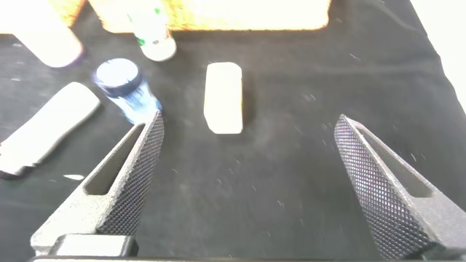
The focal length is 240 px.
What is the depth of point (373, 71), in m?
0.337
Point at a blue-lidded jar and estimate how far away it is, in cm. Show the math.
Location: (120, 80)
Endpoints: (114, 102), (143, 76)
Span in the image = √((143 - 114)² + (102 - 76)²) = 39 px
True span ≈ 4.5 cm
Depth = focal length · true span / span in the image = 240 · 4.5 / 39 = 27.7 cm
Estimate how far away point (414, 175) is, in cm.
8.7
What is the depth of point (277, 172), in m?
0.281
